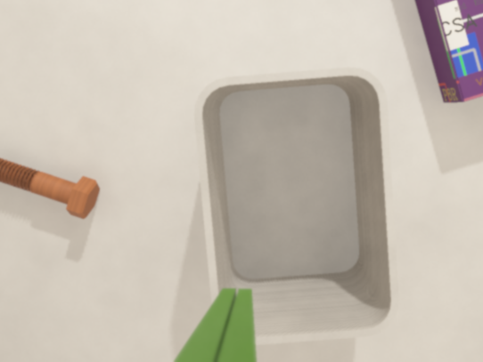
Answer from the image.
[request] Is the bolt left or right of the robot hand?
[reply] left
[request] In the wrist camera image, does the gripper need to move up or down to point straight at the book?
[reply] up
[request] what in-plane offset gets the end effector aligned with the point at [6, 86] in the wrist cam view
[inches] No need to be exact.
[reply] 7 inches left, 2 inches up
[request] How far in the gripper's pointing direction does the book lie beyond the fingertips? [inches] No need to be exact.
[reply] ~7 inches
